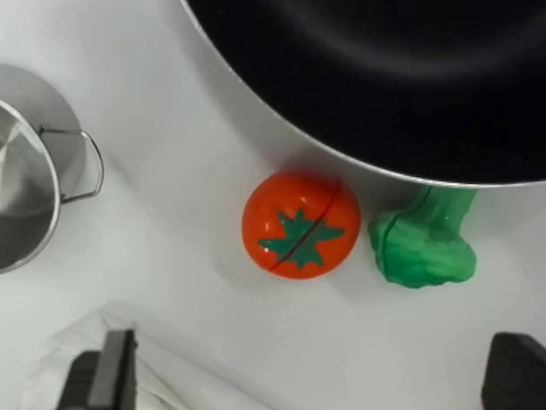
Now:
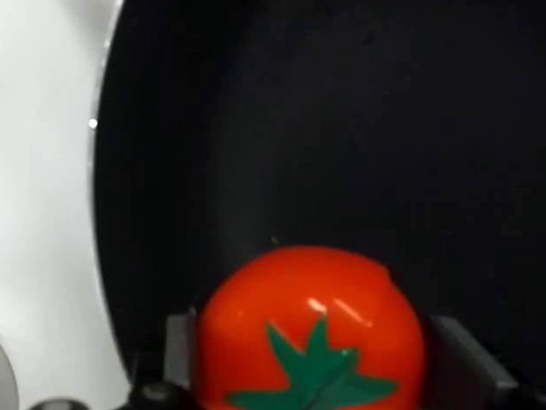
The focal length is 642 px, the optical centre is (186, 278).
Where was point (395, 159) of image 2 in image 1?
out of view
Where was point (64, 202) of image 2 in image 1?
out of view
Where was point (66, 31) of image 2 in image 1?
out of view
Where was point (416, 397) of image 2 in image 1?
on the gripper
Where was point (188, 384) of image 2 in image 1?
on the gripper
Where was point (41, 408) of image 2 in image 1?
on the gripper
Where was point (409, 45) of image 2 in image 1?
out of view
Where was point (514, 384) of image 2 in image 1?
on the gripper
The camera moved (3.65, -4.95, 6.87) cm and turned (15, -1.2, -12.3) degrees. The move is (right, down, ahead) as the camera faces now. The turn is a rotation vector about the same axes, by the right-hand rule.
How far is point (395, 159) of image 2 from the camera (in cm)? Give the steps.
Match in image 1: out of view, so can't triangulate
Estimated depth ≈ 23.9 cm
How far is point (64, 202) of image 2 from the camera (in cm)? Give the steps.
Match in image 1: out of view, so can't triangulate
Estimated depth ≈ 27.3 cm
